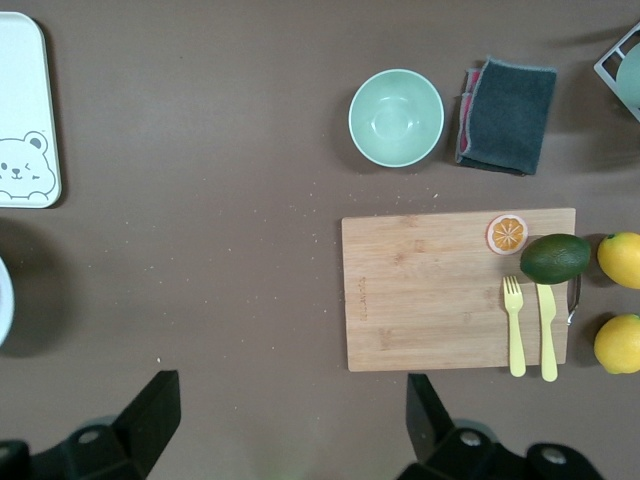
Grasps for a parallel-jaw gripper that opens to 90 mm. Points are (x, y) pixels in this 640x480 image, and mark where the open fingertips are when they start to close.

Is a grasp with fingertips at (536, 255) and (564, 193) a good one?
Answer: No

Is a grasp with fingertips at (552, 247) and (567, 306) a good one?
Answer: No

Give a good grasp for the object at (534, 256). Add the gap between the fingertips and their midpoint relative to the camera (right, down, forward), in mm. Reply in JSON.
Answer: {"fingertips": [[534, 287], [567, 228]], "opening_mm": 90, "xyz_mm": [309, 22, 520]}

